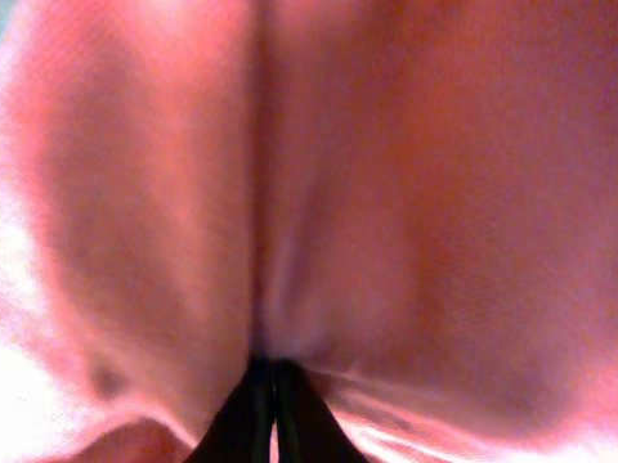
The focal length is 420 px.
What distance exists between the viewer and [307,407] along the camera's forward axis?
2.70 inches

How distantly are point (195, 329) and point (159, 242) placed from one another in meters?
0.022

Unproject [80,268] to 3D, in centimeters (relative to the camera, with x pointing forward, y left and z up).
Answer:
(8.1, 4.7, -0.8)

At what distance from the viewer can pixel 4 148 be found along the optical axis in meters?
0.070

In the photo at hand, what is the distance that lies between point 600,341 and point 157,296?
0.303 feet

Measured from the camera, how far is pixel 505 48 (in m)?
0.065

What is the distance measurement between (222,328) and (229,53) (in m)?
0.055

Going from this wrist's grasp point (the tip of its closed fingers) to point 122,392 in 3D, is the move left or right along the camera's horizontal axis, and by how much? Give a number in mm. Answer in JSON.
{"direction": "left", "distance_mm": 36}

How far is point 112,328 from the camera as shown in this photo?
0.089 m

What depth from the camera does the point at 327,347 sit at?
0.089 metres

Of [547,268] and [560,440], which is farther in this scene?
[560,440]

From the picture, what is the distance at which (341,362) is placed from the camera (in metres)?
0.090

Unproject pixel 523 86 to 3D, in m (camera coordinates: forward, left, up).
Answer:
(0.067, -0.033, 0.022)

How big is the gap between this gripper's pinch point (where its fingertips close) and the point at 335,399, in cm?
1.6

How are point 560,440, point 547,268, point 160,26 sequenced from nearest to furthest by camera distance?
point 160,26 < point 547,268 < point 560,440

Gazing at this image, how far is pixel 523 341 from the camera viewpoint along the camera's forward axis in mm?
91

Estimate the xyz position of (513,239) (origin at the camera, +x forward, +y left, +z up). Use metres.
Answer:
(0.081, -0.037, -0.002)

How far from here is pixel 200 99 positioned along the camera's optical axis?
6.8 centimetres

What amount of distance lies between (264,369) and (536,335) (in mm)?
57

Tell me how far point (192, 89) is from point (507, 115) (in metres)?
0.051

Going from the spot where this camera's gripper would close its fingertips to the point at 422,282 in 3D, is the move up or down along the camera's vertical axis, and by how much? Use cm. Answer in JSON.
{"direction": "up", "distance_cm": 2.4}

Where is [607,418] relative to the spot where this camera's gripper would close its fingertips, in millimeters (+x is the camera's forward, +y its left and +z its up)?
(7, -78, -9)

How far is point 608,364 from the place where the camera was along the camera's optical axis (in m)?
0.094

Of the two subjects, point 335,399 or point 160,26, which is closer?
point 160,26

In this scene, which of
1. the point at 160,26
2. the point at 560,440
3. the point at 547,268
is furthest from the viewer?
the point at 560,440

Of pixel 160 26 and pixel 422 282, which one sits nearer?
pixel 160 26

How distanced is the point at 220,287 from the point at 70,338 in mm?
38
